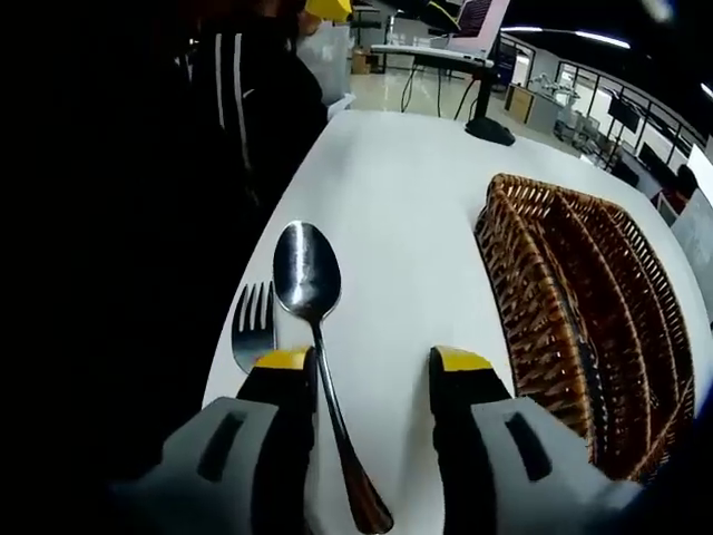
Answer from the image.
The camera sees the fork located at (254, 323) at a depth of 12.3 cm.
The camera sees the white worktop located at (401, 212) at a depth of 20.5 cm.
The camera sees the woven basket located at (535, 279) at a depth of 10.8 cm.
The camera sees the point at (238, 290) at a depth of 14.6 cm.
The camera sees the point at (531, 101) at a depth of 315.5 cm.
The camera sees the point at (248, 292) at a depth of 14.5 cm.
